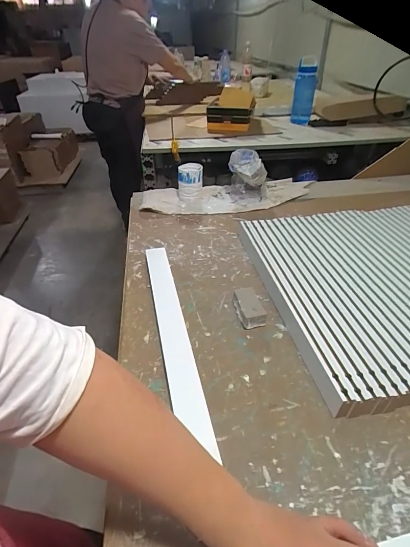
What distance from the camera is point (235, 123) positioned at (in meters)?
1.495

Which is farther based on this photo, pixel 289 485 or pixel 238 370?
pixel 238 370

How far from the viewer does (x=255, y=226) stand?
671 millimetres

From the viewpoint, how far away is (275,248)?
0.625m

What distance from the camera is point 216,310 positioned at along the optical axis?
52.6 cm

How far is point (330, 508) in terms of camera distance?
30.9cm

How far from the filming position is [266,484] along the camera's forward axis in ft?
1.064

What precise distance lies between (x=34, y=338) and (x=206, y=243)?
527 mm

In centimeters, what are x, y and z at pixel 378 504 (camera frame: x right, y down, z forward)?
(17.3, 23.0, 31.2)

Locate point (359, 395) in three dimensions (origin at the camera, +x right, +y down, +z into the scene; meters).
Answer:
(0.177, 0.140, 0.361)

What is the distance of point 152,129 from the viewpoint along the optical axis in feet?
5.671

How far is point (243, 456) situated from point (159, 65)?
2.316 m

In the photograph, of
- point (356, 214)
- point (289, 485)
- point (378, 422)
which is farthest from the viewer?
point (356, 214)

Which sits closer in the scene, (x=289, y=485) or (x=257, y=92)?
(x=289, y=485)

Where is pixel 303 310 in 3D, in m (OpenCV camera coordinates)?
(0.154, 0.058, 0.490)

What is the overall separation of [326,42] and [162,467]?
7.968ft

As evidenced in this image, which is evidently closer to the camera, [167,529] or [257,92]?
[167,529]

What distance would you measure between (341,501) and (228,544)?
0.459 feet

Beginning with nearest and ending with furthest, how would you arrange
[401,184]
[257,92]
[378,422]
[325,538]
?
[325,538] < [378,422] < [401,184] < [257,92]

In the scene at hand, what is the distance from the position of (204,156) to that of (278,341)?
1166 mm

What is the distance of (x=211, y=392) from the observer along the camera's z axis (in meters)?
0.407

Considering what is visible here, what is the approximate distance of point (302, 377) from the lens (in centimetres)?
42.4

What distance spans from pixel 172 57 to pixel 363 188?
1575mm
